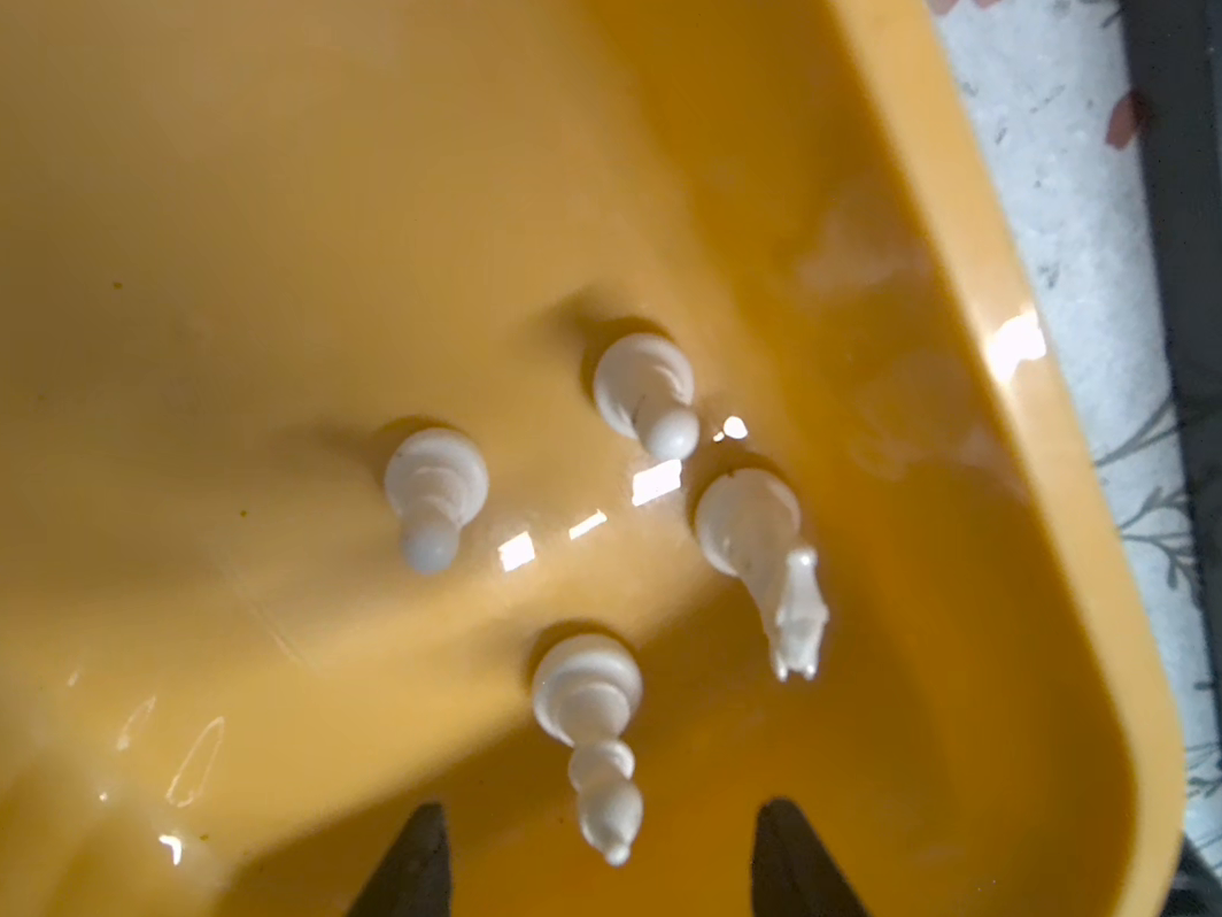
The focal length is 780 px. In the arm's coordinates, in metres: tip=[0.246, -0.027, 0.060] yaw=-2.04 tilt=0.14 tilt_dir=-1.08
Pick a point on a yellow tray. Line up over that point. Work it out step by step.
Yellow tray: at (120, 109)
Spot straight below the gripper: (570, 613)
Offset right in the picture ≈ -0.059 m
Offset up in the picture ≈ 0.080 m
Picture right, in the arm's axes = (cos(yaw), sin(yaw)) = (cos(-2.04), sin(-2.04)) = (-0.452, -0.892)
Picture up, in the arm's axes = (-sin(yaw), cos(yaw)) = (0.892, -0.452)
Move = offset right × picture right + offset up × picture up = -0.059 × (-0.452, -0.892) + 0.080 × (0.892, -0.452) = (0.098, 0.016) m
New position = tip + move = (0.246, -0.027) + (0.098, 0.016) = (0.344, -0.011) m
Distance to move = √(0.098² + 0.016²) = 0.099 m
Lined up to begin with (within 0.02 m)? 0.099 ≥ 0.02, so no
